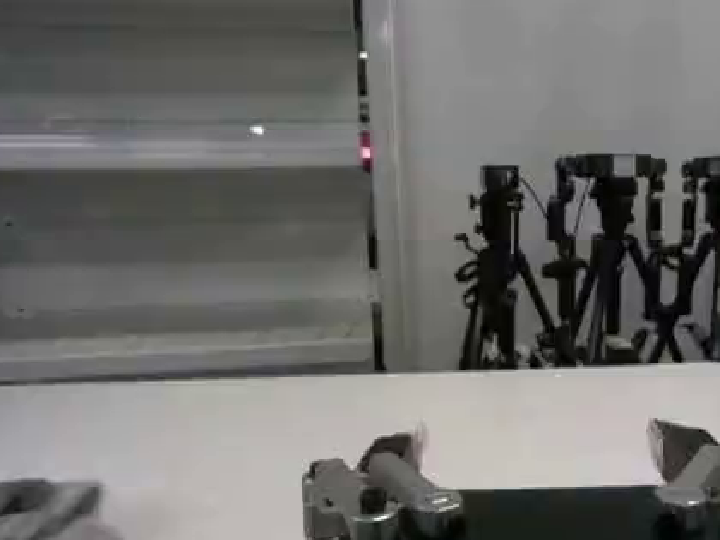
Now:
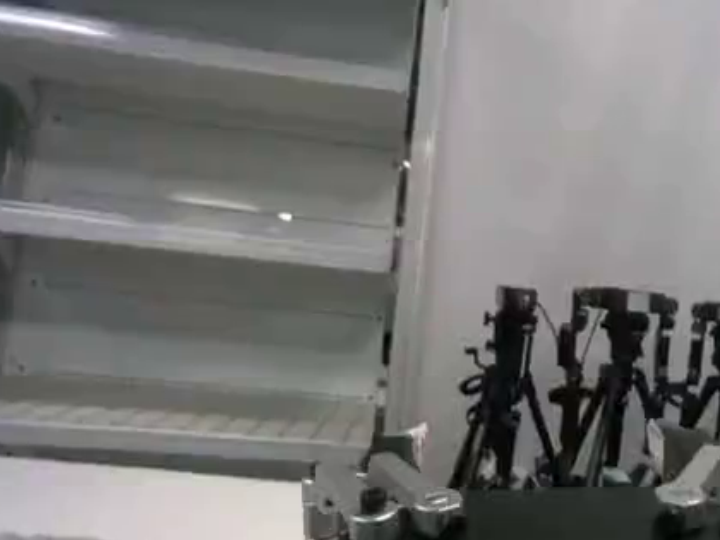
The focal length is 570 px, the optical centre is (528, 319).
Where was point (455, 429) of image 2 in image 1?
[456, 320]
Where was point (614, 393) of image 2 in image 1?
[609, 263]
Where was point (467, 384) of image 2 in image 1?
[462, 272]
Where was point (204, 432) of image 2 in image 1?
[210, 348]
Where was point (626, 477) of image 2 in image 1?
[628, 343]
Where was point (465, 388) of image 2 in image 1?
[460, 275]
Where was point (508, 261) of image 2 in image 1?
[487, 139]
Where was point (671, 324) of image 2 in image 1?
[661, 186]
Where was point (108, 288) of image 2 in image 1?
[83, 220]
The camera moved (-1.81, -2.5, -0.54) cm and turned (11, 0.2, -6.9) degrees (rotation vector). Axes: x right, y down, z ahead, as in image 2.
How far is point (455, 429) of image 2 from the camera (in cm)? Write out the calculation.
Match in image 1: (456, 320)
Lens distortion: small
Corrected for the turn = (456, 320) rotated by (-11, -0.2, 6.9) degrees = (446, 422)
Shift in x = 446 − 455 = -9 px, too small to triangulate
Estimated depth ≈ 162.5 cm
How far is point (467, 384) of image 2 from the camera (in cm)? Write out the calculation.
Match in image 1: (462, 272)
Lens distortion: small
Corrected for the turn = (462, 272) rotated by (-11, -0.2, 6.9) degrees = (459, 374)
Shift in y = 374 − 384 = -10 px
Pixels from centre = 374 − 319 = 55 px
Depth = (focal length × move down − pixels from centre × move ahead) ÷ shift = (570 × (-2.5) − 55 × (-0.54)) ÷ (-10) = (-1425 − (-29.7)) ÷ (-10) = -1395.3 ÷ (-10) = 139.5 cm
